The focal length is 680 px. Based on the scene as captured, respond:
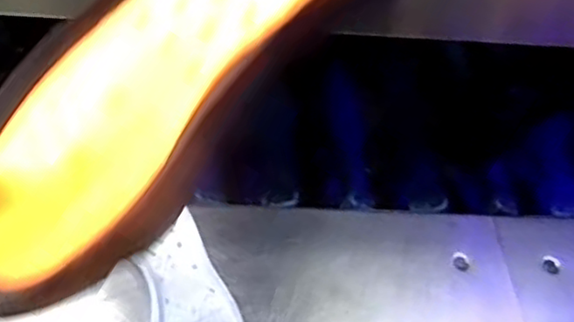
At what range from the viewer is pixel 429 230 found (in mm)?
816

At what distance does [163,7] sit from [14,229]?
4.95 inches

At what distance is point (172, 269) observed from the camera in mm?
701

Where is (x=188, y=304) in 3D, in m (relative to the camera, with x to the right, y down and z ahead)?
(-0.102, 0.143, 0.692)

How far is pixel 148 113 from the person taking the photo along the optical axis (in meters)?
0.306

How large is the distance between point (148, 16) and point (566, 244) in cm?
67.4

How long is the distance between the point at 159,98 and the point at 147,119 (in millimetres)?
12

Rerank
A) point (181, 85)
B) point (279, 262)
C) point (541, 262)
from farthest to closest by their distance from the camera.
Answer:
point (541, 262) → point (279, 262) → point (181, 85)

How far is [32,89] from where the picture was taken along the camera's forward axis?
326mm

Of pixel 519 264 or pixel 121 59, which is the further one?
pixel 519 264

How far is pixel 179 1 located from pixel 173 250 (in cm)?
43.6

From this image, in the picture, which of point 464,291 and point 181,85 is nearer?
point 181,85

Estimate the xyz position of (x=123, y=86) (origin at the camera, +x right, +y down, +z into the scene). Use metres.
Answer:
(-0.078, -0.035, 0.312)

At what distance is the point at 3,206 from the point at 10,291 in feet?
0.146

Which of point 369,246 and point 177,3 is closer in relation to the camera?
point 177,3

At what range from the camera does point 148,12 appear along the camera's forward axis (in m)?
0.315

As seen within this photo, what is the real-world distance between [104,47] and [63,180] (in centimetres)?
6.8

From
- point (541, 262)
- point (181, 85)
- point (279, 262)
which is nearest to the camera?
point (181, 85)

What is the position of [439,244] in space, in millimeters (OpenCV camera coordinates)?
(163, 90, 812)

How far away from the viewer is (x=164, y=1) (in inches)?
12.36

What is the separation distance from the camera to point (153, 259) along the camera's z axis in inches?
27.44

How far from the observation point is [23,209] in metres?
0.306

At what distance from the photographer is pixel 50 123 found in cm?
31.8
